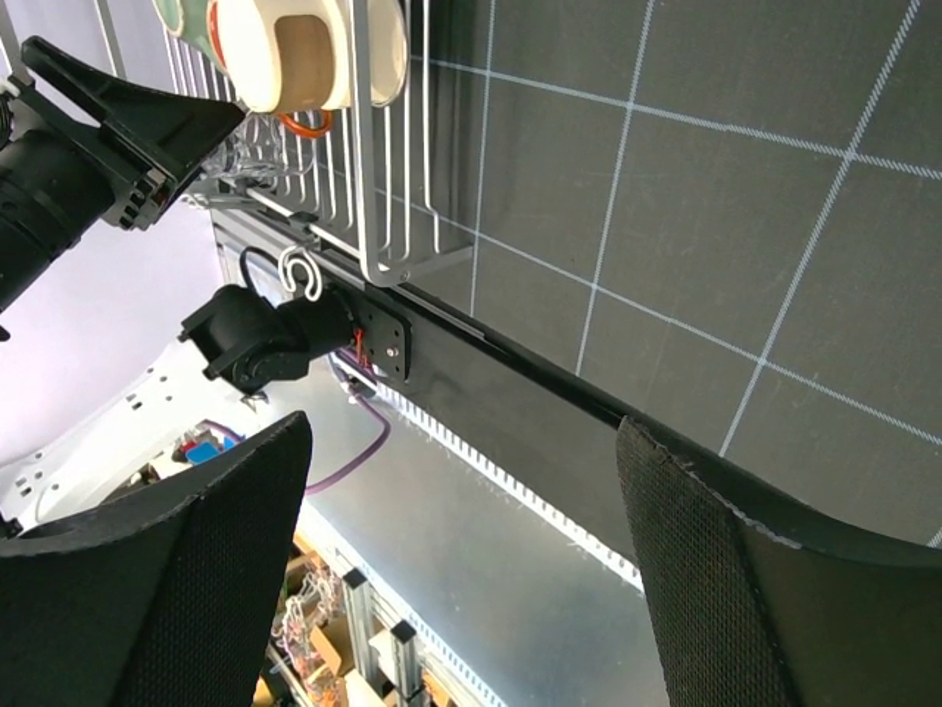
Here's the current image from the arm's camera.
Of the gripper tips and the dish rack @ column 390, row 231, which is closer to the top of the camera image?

The dish rack @ column 390, row 231.

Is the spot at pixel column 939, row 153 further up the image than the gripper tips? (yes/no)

Yes.

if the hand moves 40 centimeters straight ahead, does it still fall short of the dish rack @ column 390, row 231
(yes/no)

No.

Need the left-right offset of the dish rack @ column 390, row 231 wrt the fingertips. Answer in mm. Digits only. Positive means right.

-68

